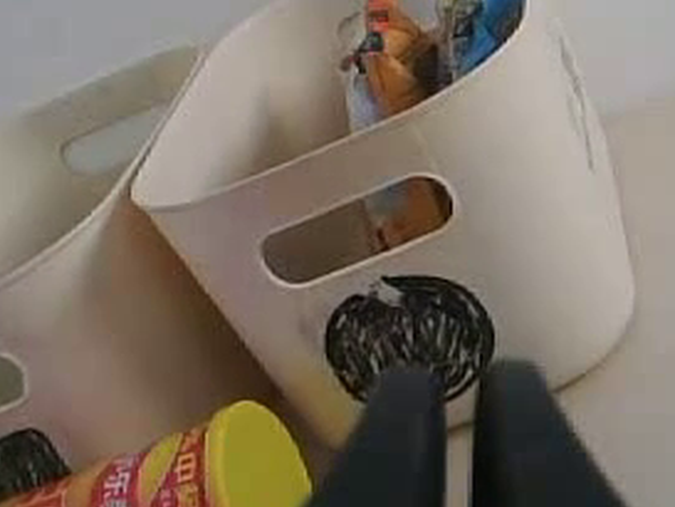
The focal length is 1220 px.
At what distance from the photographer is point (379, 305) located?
475 millimetres

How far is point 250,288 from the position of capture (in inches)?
18.84

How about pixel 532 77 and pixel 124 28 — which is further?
pixel 124 28

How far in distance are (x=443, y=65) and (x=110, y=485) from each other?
211mm

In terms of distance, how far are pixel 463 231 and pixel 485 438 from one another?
1.153 ft

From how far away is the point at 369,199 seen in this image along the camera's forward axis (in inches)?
19.13

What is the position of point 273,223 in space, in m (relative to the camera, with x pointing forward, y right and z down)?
(0.455, -0.024, -0.011)

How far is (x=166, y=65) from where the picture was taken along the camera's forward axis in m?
0.69

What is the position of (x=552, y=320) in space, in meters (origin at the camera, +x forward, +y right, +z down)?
(0.478, 0.084, 0.026)

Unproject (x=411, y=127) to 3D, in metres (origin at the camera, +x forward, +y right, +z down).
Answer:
(0.426, 0.026, -0.044)

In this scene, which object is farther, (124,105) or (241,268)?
(124,105)

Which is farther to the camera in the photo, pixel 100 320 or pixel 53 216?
pixel 53 216

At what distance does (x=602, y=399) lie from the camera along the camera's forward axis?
18.93 inches

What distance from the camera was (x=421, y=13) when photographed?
654 mm

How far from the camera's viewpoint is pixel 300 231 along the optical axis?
0.49 meters

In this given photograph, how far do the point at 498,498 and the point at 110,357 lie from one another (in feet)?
1.42

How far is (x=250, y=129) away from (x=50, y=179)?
0.527 ft

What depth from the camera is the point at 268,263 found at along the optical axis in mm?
479

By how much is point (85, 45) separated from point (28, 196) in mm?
96

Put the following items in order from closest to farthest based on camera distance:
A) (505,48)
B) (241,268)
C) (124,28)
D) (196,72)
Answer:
(505,48) < (241,268) < (196,72) < (124,28)

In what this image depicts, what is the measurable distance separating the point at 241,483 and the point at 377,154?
0.13 m

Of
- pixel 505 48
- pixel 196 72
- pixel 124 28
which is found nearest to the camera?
pixel 505 48

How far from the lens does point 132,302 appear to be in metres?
0.52
